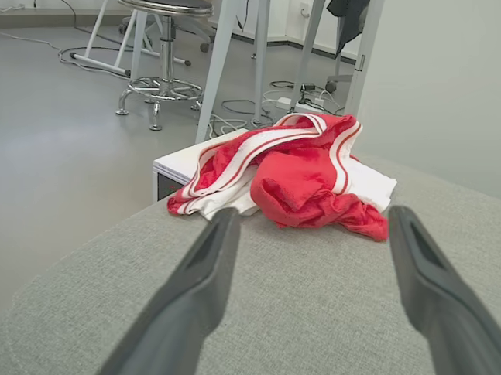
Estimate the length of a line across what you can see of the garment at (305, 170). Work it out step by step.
Actual size ≈ 22.8 cm
Edge pixels: (200, 157), (395, 182)
Apparent size = √((395 - 200)² + (182 - 157)²) = 197 px
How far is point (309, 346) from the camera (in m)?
0.265
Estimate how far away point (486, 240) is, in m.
0.401
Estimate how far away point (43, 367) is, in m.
0.248
